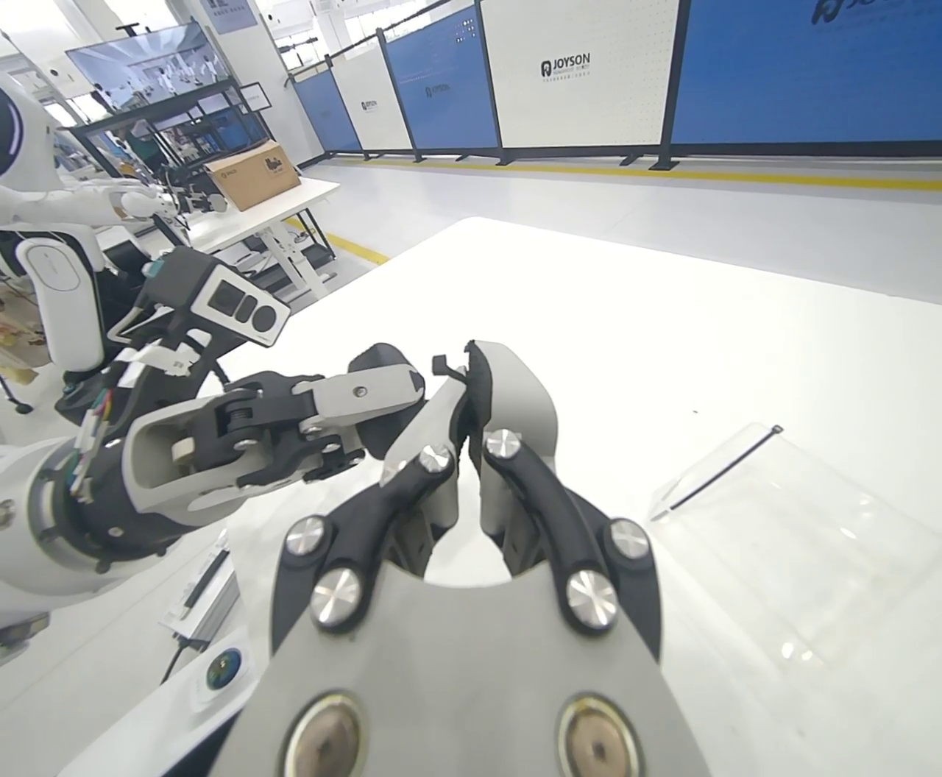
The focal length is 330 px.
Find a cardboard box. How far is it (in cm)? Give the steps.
Pixel: (250, 176)
Edge pixels: (220, 189), (288, 158)
Span in the image = √((288 − 220)² + (189 − 158)²) = 75 px
Actual span ≈ 30.5 cm
Distance = focal length × actual span ÷ span in the image = 330 × 30.5 ÷ 75 = 134.2 cm
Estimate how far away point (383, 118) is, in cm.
340.0
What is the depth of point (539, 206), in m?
2.05
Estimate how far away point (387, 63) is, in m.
2.90
